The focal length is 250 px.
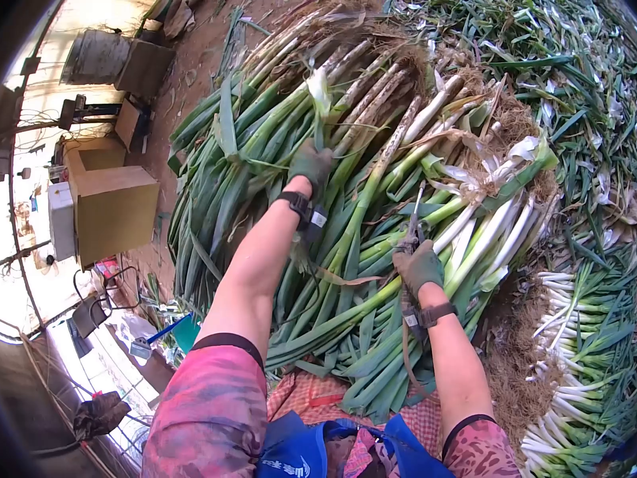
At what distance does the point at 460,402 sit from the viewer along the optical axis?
258 mm

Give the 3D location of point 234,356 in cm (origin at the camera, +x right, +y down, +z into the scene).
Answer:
(-7.9, 10.7, 19.8)

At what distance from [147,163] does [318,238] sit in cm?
156.7

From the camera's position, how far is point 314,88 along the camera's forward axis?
1.485ft

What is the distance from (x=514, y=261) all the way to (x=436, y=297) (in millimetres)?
417

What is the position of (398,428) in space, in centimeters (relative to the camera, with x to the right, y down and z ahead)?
(12.3, 30.9, 29.5)

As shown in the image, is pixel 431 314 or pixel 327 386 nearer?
pixel 431 314

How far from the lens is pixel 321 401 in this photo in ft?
1.641

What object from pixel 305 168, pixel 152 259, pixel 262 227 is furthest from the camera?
pixel 152 259

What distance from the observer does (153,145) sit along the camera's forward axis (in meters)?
1.322

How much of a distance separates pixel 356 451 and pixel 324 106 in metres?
0.537

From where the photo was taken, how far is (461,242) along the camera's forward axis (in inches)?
18.47

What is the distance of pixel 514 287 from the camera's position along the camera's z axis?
0.832 meters

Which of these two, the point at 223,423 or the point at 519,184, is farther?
the point at 519,184

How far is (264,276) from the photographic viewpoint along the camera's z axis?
30.8cm

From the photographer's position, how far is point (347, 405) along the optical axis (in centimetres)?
45.2

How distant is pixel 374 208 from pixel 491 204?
0.272 metres

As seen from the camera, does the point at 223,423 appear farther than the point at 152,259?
No

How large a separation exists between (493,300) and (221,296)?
1133 millimetres

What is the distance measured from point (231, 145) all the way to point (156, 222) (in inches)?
54.88

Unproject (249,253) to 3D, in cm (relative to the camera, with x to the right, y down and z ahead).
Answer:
(-8.7, 1.8, 30.2)

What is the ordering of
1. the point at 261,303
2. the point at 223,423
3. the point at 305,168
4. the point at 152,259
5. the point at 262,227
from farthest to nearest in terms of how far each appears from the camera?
the point at 152,259 > the point at 305,168 > the point at 262,227 > the point at 261,303 > the point at 223,423

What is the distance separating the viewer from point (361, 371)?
1.566ft
